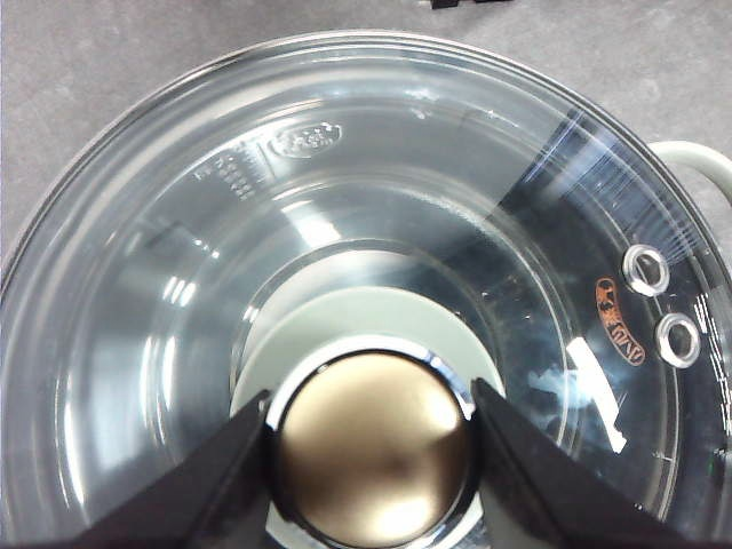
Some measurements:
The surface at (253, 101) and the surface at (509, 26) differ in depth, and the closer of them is the surface at (253, 101).
